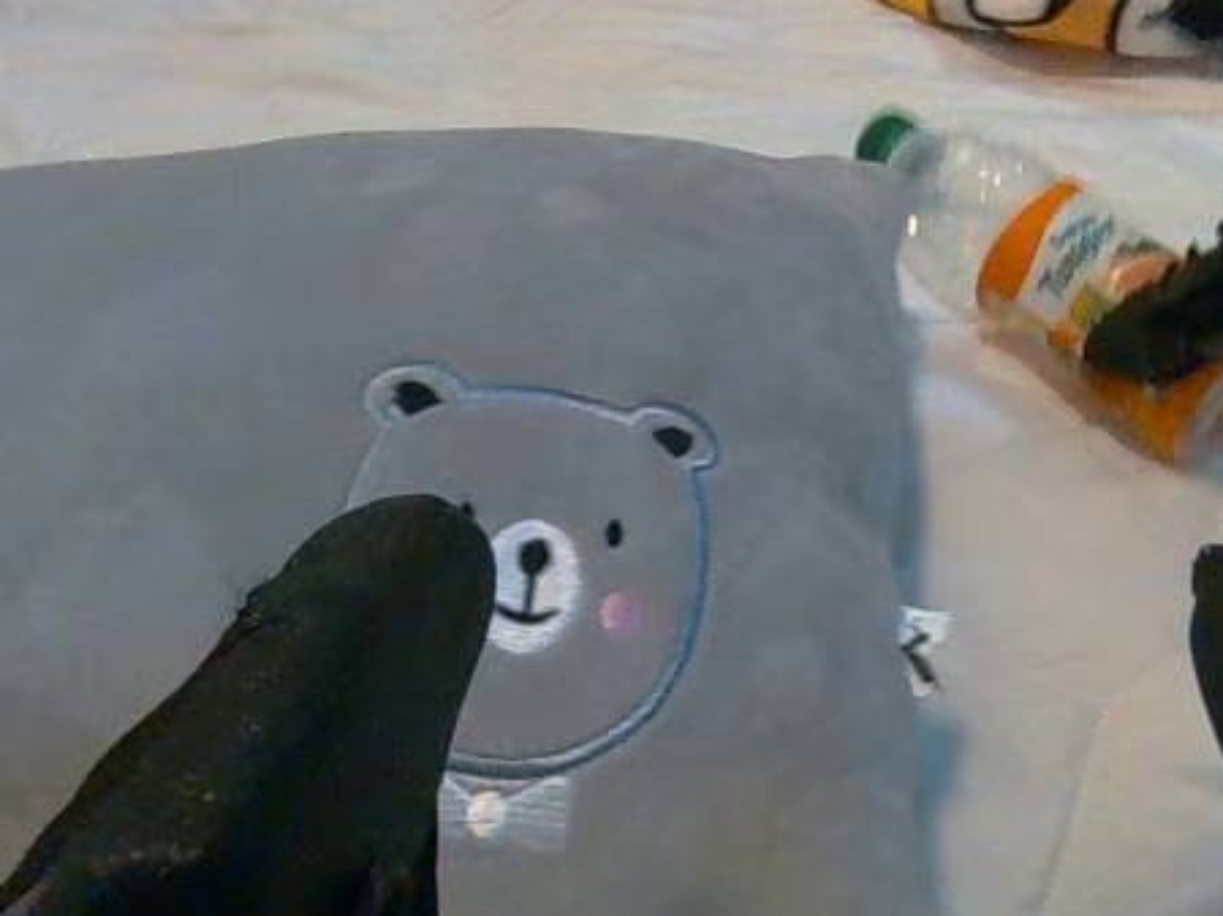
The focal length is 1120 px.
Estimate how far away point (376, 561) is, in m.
0.09
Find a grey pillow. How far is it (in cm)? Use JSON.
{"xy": [615, 341], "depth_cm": 25.9}
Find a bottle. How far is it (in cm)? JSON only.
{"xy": [1015, 243], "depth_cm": 38.6}
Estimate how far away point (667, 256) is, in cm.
28.0
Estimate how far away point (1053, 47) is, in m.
0.54
